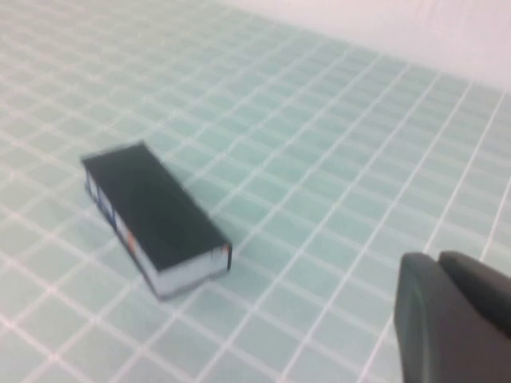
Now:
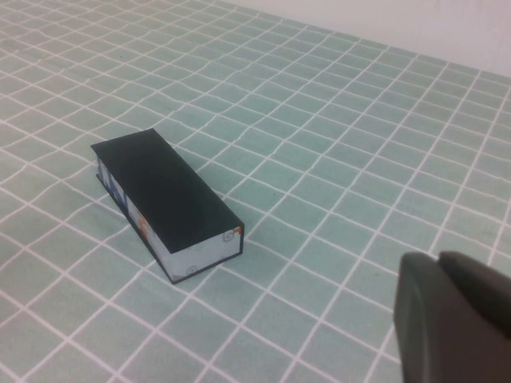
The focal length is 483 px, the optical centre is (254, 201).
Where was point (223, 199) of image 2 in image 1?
[212, 214]
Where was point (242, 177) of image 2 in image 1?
[232, 190]
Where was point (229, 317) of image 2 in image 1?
[215, 336]
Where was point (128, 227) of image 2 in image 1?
[115, 239]
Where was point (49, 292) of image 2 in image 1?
[35, 308]
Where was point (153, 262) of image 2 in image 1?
[140, 276]
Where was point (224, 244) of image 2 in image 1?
[212, 263]
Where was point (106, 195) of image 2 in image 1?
[94, 206]
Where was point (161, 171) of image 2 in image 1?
[150, 186]
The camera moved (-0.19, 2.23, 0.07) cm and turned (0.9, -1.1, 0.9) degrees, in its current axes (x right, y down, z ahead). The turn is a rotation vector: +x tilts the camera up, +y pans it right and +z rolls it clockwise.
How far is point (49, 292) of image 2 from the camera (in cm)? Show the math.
Same point in image 1: (35, 308)
Lens distortion: small
Corrected for the turn = (35, 308) rotated by (-0.9, 1.1, -0.9) degrees = (47, 318)
Shift in y = 318 − 292 = 26 px
Pixels from centre = 318 − 201 = 117 px
Depth = (focal length × move down − pixels from centre × move ahead) / shift = (483 × 2.23 − 117 × 0.07) / 26 = (1077.09 − 8.19) / 26 = 1068.9 / 26 = 41.1 cm
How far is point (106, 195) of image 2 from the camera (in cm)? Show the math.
Same point in image 1: (94, 206)
Lens distortion: small
Corrected for the turn = (94, 206) rotated by (-0.9, 1.1, -0.9) degrees = (104, 216)
Shift in y = 216 − 195 = 21 px
Pixels from centre = 216 − 201 = 15 px
Depth = (focal length × move down − pixels from centre × move ahead) / shift = (483 × 2.23 − 15 × 0.07) / 21 = (1077.09 − 1.05) / 21 = 1076.04 / 21 = 51.2 cm
